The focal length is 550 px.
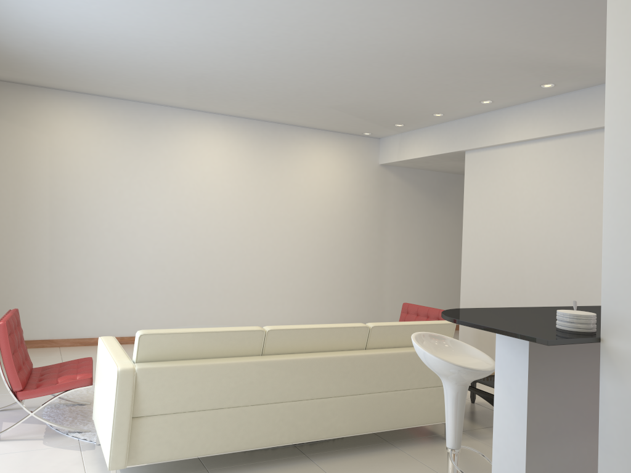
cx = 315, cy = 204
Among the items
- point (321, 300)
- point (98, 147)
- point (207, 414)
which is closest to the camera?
point (207, 414)

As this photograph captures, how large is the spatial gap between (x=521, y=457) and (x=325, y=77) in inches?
167

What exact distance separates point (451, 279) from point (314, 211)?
297 centimetres

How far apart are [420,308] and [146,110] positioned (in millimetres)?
4373

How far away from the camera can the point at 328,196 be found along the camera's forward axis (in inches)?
336

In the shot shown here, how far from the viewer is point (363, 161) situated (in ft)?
29.0

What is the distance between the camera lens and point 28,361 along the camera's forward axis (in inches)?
168

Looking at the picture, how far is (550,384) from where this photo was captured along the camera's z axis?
243 cm

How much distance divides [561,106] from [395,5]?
2.92 meters

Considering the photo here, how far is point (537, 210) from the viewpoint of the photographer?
6.20 m

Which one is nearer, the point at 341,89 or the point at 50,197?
the point at 341,89

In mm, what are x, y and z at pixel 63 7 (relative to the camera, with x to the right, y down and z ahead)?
(-1959, -1532, 4234)

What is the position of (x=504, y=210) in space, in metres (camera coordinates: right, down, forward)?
(2.30, 0.07, 6.63)

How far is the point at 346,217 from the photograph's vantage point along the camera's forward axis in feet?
28.4

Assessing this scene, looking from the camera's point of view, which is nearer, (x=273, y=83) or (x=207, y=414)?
(x=207, y=414)

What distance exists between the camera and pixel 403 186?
9197mm

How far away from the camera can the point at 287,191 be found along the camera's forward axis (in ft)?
26.9

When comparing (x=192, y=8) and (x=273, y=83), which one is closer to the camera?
(x=192, y=8)

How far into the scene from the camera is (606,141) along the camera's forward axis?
196 centimetres

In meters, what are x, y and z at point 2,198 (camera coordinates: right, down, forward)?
(-3.73, -0.07, 6.49)

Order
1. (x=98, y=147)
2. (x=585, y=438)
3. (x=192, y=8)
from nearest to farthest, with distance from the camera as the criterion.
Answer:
(x=585, y=438), (x=192, y=8), (x=98, y=147)

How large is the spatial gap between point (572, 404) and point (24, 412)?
13.2 feet

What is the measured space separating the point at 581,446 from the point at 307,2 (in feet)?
10.5
